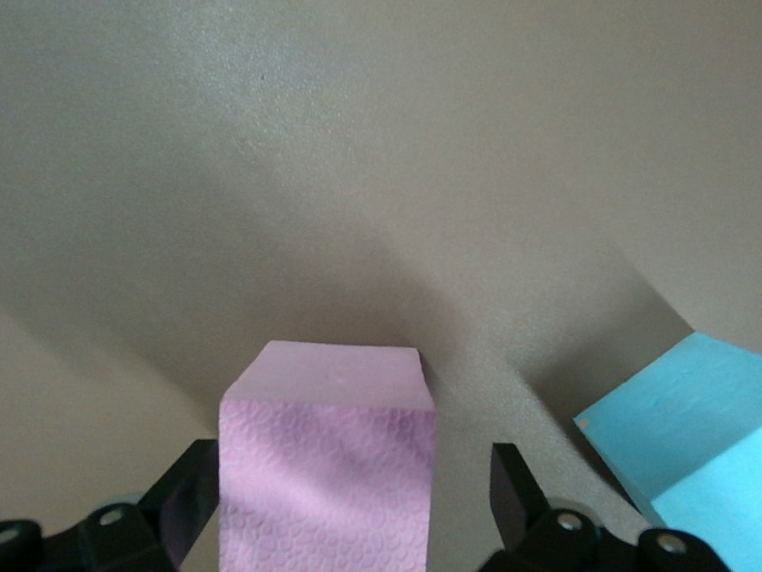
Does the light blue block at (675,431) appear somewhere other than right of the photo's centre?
no
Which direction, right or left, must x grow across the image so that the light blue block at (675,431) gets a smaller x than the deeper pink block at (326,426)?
left
